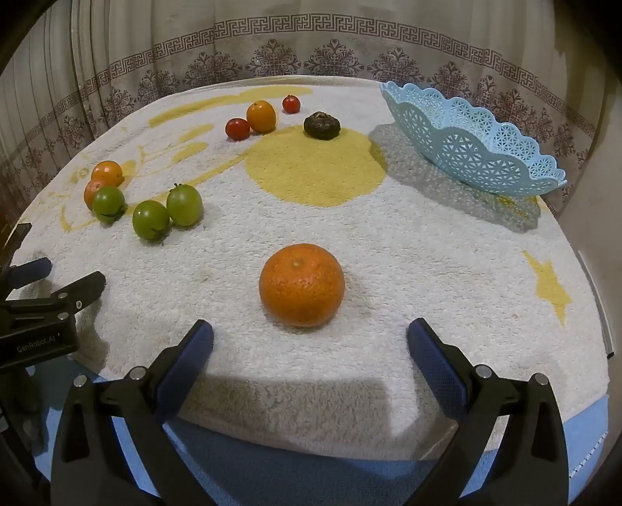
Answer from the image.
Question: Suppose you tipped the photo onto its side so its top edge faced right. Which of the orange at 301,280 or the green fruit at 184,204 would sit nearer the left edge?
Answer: The orange

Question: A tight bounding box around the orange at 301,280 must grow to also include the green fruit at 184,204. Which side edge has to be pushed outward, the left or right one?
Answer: Left

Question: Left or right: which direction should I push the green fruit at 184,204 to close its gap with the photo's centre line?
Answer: Right

